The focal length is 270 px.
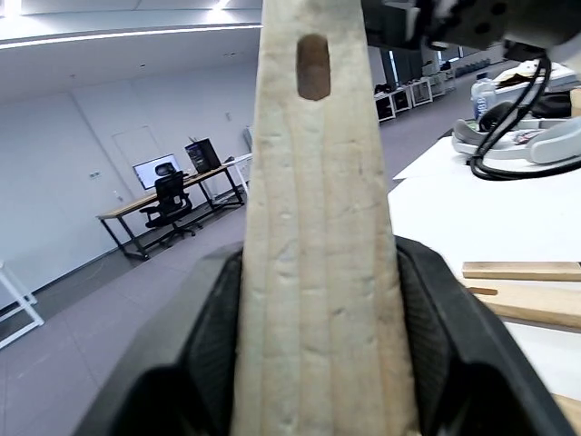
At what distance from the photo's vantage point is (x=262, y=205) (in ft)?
0.261

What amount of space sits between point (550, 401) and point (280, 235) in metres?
0.062

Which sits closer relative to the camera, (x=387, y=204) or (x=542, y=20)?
(x=387, y=204)

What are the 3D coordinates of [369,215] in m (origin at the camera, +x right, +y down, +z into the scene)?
(0.020, -0.005, 0.075)

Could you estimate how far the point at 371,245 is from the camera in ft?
0.238

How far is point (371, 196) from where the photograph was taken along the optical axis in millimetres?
77

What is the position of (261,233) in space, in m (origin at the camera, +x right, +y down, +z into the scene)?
(-0.010, 0.000, 0.077)

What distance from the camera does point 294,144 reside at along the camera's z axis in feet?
0.274

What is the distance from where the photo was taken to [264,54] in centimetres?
9.3

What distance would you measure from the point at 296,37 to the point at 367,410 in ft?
0.367

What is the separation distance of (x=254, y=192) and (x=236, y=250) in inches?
0.71

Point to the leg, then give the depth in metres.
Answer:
(318, 227), 0.076 metres

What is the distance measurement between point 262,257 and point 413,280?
3.8 centimetres

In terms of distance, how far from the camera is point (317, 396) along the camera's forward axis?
0.206ft

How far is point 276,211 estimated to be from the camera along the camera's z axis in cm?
7.9

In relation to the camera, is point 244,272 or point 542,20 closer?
point 244,272

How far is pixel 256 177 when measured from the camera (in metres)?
0.082
